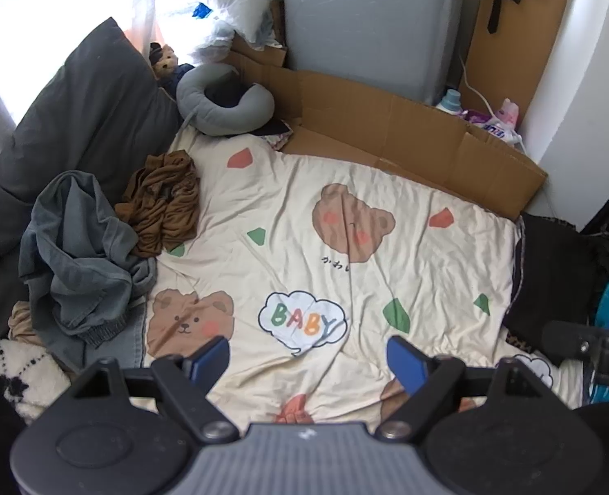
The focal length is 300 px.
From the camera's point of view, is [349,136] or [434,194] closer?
[434,194]

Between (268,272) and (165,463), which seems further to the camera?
(268,272)

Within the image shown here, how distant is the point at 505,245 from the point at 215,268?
726mm

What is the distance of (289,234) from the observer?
27.79 inches

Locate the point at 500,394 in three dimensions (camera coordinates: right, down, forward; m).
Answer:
(0.055, 0.040, 0.063)

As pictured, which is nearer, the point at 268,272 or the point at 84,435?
the point at 84,435

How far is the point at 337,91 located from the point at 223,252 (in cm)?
56.4

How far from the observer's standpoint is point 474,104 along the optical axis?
30.11 inches

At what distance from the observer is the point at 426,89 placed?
2.297 ft

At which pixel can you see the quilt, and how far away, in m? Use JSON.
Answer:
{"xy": [351, 243], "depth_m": 0.685}

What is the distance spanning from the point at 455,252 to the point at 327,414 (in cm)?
47.2

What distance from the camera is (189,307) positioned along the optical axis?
60.6 centimetres

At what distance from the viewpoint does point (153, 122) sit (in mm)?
725

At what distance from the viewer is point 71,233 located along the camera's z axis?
1.732ft

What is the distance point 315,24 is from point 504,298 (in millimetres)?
878

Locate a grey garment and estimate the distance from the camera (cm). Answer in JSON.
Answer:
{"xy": [77, 259], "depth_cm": 51.1}

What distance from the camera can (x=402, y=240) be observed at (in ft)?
2.25

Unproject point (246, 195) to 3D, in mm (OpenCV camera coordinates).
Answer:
(-150, -135, 765)

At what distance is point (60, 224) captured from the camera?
520 mm
